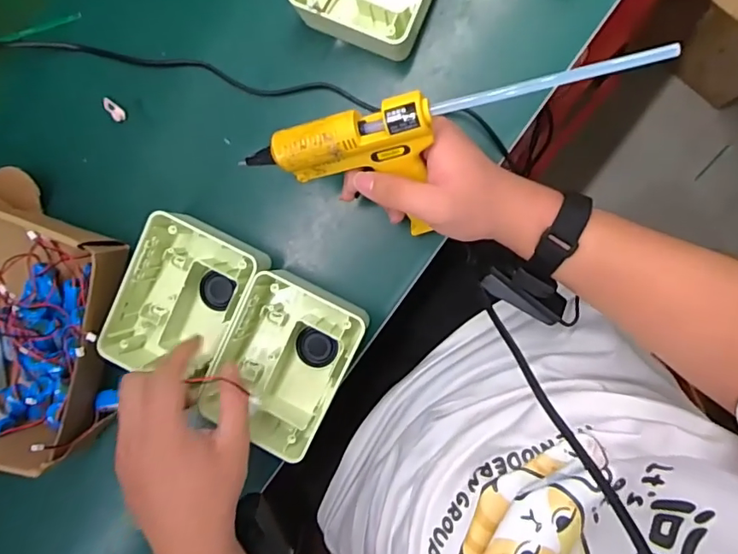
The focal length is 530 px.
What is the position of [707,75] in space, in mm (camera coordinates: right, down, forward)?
(632, -375, 981)

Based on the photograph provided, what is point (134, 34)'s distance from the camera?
49.0 centimetres

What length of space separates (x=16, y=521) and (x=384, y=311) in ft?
1.646

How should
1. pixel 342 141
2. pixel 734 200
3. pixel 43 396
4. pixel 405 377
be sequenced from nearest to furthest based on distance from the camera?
pixel 342 141, pixel 43 396, pixel 405 377, pixel 734 200

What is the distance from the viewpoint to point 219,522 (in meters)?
0.400

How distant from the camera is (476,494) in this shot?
0.408m

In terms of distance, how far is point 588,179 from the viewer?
1.107m

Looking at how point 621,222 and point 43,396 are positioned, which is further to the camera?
point 43,396

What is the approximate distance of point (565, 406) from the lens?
17.31 inches

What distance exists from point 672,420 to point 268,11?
0.492 meters

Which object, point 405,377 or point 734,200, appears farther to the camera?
point 734,200

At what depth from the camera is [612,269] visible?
407 millimetres

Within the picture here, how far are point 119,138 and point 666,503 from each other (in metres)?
0.515

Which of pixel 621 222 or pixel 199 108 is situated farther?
pixel 199 108

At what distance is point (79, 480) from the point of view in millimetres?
667

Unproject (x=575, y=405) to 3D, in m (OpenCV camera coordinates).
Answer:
(0.173, 0.108, 0.442)

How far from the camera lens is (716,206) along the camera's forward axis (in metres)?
1.099

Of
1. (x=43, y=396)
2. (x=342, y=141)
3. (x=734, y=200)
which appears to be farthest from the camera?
(x=734, y=200)

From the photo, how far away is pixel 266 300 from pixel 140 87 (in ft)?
0.763

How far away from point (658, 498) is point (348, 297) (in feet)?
0.945

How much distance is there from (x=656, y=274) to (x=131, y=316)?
44.9cm

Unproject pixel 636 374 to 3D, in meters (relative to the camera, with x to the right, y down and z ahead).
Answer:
(0.244, 0.089, 0.479)

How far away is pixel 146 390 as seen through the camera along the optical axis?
40.8cm
